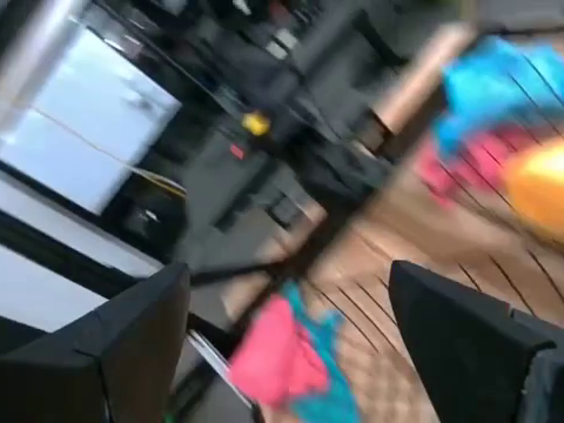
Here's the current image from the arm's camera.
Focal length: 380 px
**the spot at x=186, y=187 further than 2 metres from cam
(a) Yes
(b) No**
b

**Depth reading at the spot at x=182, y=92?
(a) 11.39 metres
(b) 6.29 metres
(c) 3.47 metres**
c

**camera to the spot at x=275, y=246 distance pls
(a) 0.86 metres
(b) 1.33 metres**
a

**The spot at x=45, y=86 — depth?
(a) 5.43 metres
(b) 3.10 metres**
b

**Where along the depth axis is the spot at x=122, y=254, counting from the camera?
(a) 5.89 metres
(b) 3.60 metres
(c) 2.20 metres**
b

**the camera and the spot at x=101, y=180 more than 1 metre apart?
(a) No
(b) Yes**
b

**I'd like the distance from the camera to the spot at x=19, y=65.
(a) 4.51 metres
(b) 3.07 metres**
b

